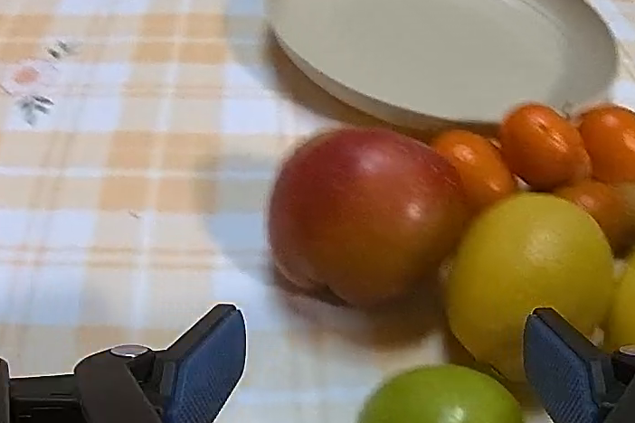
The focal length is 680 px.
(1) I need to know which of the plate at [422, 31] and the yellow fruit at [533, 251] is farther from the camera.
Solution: the plate
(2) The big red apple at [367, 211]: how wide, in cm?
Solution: 6.2cm
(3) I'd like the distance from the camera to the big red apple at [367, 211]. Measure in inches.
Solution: 8.3in
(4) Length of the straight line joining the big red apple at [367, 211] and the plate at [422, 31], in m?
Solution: 0.196m
